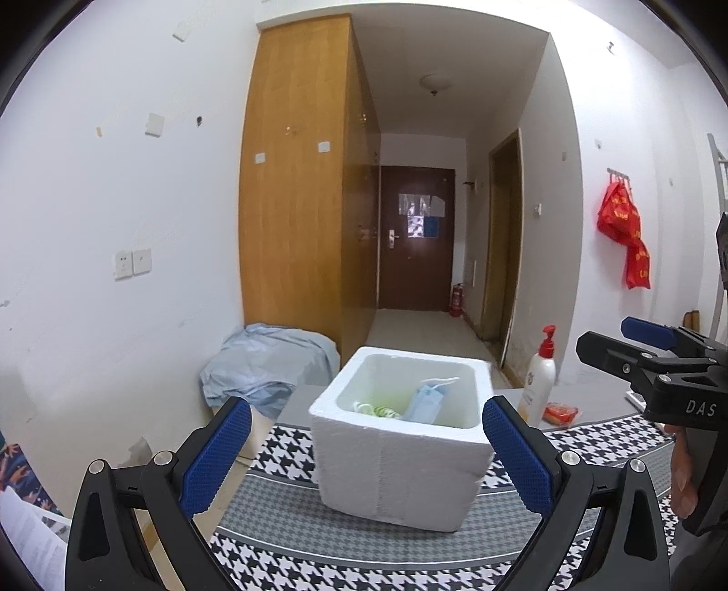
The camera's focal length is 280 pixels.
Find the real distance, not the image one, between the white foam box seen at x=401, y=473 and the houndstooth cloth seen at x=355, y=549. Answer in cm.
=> ~12.3 cm
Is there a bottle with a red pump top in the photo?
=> Yes, there is a white bottle with a red pump top.
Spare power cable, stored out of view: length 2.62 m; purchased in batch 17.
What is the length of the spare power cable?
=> The spare power cable is 2.62 m long.
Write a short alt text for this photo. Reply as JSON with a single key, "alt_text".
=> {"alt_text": "A white foam box on a patterned cloth between two gripper fingers, with a tall wooden cupboard and a hallway behind."}
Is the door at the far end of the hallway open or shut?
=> The door at the far end of the hallway is shut.
